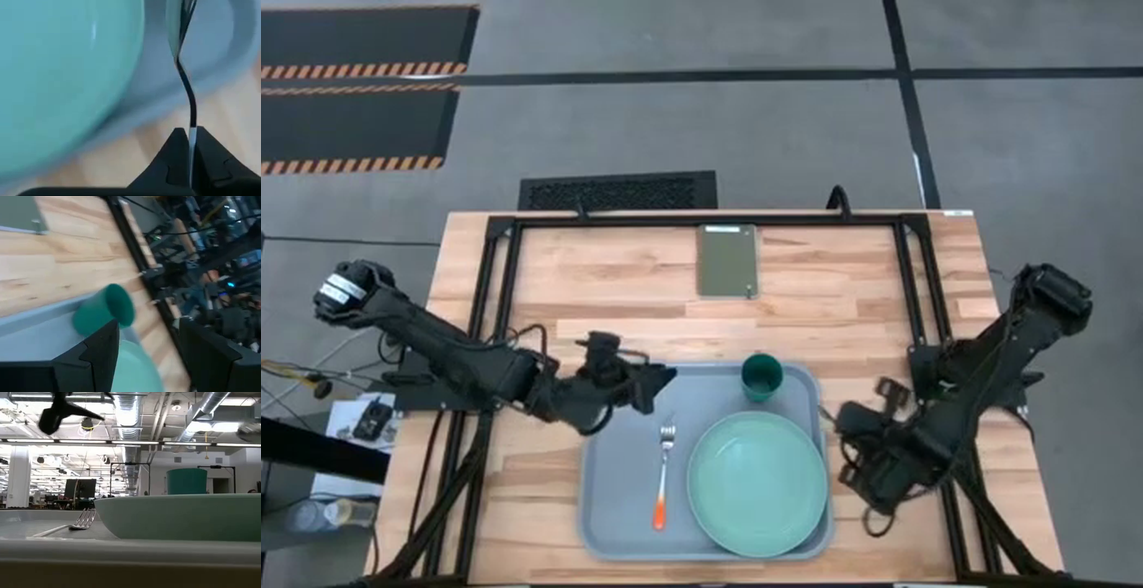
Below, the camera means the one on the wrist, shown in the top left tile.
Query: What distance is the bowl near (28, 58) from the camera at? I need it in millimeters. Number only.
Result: 224
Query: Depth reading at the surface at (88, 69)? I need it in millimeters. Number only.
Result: 223
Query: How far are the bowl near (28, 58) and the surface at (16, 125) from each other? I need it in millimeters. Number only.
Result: 59
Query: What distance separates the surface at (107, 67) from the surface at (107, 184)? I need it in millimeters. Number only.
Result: 109
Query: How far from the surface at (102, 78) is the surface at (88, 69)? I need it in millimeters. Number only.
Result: 16
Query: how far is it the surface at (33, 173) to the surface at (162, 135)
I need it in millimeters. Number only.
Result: 116
